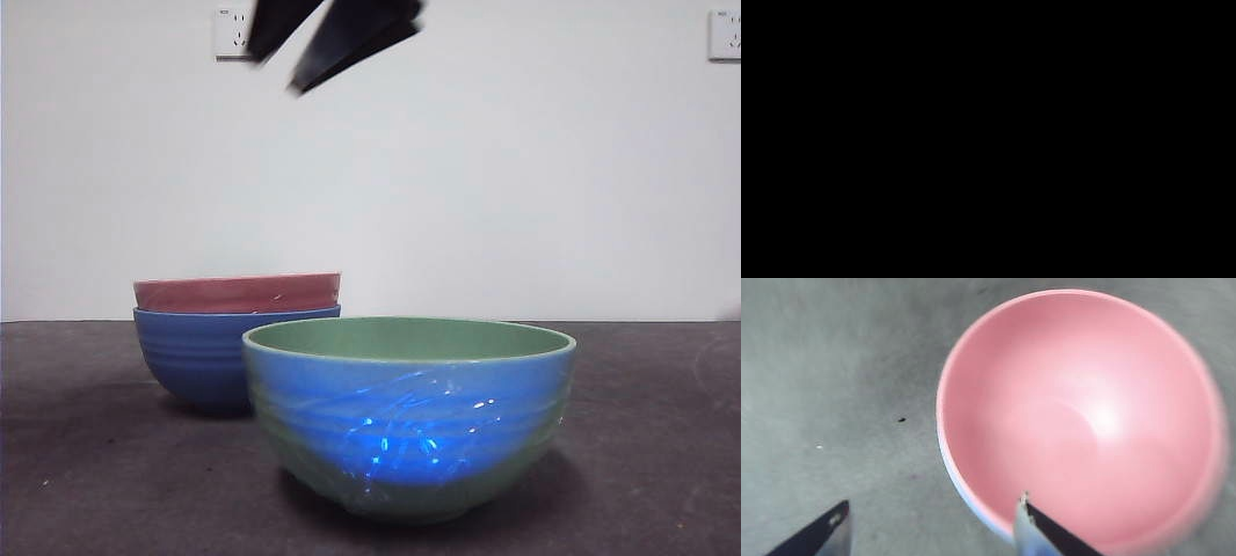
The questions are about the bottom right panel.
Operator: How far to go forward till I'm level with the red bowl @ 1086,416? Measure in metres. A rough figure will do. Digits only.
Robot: 0.20
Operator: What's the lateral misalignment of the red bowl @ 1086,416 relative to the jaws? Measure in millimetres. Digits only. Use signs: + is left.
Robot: -106
